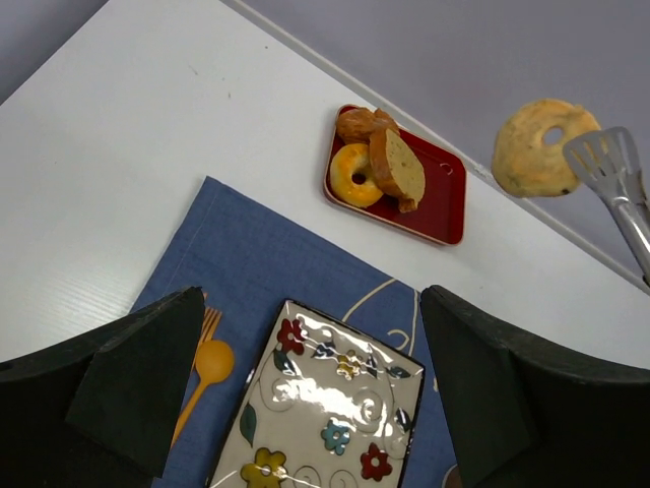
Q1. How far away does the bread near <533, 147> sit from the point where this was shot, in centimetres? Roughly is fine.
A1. 43 cm, roughly.

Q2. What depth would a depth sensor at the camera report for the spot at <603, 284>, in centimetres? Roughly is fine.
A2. Depth: 75 cm.

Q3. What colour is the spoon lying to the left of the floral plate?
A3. The spoon is orange.

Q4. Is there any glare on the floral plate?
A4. Yes, bright white reflections show on its glossy surface.

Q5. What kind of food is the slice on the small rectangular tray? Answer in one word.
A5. Bread

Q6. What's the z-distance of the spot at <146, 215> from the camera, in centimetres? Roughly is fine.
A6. Somewhere near 44 cm.

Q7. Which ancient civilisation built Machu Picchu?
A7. The Inca

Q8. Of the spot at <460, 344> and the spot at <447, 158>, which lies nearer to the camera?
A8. The spot at <460, 344>, it seems.

